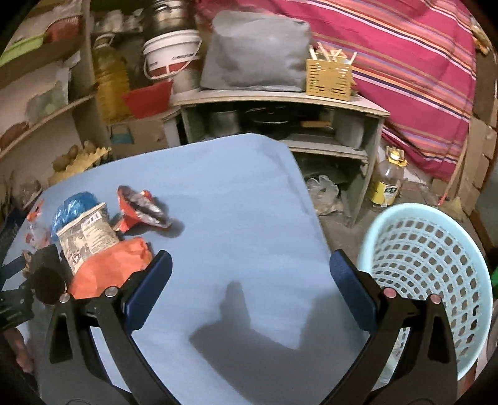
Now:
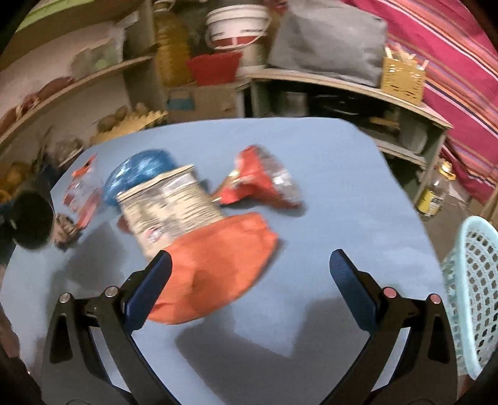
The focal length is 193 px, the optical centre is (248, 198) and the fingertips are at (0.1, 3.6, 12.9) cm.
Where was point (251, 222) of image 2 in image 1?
[137, 244]
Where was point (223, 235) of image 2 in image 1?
[115, 256]
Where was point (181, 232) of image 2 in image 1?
[90, 256]
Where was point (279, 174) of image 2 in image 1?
[149, 205]
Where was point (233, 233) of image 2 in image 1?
[123, 254]
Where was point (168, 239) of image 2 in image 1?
[82, 261]
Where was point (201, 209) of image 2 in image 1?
[103, 238]
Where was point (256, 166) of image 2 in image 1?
[123, 202]
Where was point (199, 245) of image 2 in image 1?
[99, 264]
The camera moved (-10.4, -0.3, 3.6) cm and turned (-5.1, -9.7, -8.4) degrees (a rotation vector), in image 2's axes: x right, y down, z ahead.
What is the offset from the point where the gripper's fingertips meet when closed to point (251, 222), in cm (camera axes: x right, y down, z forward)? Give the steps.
Match in image 1: (137, 244)
Lens distortion: too large to triangulate
Depth: about 17.7 cm
Right of the camera = (x - centre x) * depth / focal length = (251 - 248) * 17.7 / 193 = 0.3 cm
Down from the camera = (y - centre y) * depth / focal length = (222 - 198) * 17.7 / 193 = 2.2 cm
From the fingertips = (right, down, depth) - fingertips = (0.3, 2.2, 17.7) - (0.1, 3.6, 12.9) = (0.2, -1.4, 4.8) cm
Would the fingertips close on that exact spot? no
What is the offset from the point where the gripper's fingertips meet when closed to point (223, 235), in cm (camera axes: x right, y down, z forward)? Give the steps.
Match in image 1: (115, 256)
Lens distortion: too large to triangulate
Depth: about 16.4 cm
Right of the camera = (x - centre x) * depth / focal length = (223 - 248) * 16.4 / 193 = -2.1 cm
Down from the camera = (y - centre y) * depth / focal length = (235 - 198) * 16.4 / 193 = 3.1 cm
From the fingertips = (right, down, depth) - fingertips = (-2.1, 3.1, 16.4) - (0.1, 3.6, 12.9) = (-2.2, -0.5, 3.5) cm
Would the fingertips close on that exact spot? no
